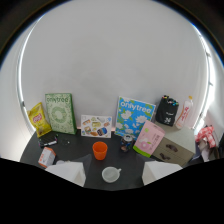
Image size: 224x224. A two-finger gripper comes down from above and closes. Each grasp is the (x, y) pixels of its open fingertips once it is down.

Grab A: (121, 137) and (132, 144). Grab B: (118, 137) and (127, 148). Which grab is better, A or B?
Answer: A

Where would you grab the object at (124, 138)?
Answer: [[119, 138], [133, 143]]

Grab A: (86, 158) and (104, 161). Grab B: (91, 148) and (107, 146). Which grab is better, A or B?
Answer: B

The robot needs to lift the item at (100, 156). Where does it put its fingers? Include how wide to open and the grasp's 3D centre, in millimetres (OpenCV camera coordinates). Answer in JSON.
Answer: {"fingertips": [[91, 150], [108, 150]], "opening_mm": 90, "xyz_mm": [-64, 197, 427]}

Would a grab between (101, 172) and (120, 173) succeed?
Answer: Yes

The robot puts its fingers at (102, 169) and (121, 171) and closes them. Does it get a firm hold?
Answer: Yes

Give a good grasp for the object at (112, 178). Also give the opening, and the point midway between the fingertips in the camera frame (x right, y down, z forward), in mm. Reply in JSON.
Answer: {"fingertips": [[101, 173], [119, 178]], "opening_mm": 90, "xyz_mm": [-8, 300, 333]}

